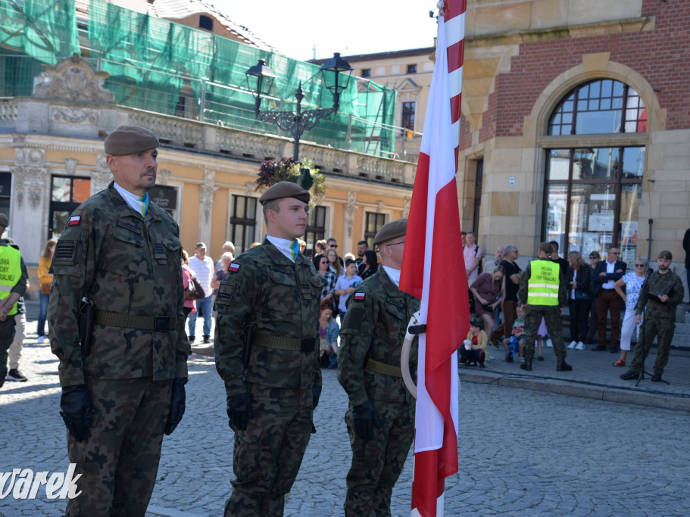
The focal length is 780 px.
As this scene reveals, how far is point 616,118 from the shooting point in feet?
55.1

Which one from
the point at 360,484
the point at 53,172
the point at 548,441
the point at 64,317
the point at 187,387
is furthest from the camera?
the point at 53,172

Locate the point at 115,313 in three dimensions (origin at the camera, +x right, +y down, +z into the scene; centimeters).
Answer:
(-113, 27, 385)

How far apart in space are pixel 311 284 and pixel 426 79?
49.4 metres

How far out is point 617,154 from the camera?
662 inches

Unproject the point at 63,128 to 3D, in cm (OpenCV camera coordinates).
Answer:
(-874, -404, 2428)

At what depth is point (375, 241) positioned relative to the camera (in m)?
4.88

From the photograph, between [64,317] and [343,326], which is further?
[343,326]

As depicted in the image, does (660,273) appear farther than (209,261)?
No

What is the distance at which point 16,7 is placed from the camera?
91.1ft

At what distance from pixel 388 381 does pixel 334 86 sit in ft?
39.0

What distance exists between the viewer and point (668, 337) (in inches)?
460

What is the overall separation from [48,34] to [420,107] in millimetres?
28767

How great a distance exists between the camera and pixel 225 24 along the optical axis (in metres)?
39.3

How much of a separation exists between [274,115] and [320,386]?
13.2 metres

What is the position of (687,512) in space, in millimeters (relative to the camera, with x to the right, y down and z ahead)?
(2443, 1816, 5570)

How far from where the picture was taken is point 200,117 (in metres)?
30.0

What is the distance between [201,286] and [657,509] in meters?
9.14

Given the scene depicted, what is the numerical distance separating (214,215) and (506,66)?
542 inches

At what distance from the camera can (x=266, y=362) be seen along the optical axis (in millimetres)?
4193

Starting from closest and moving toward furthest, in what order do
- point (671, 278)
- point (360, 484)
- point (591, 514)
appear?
1. point (360, 484)
2. point (591, 514)
3. point (671, 278)

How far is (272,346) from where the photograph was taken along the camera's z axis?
4228 mm

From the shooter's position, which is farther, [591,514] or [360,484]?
[591,514]
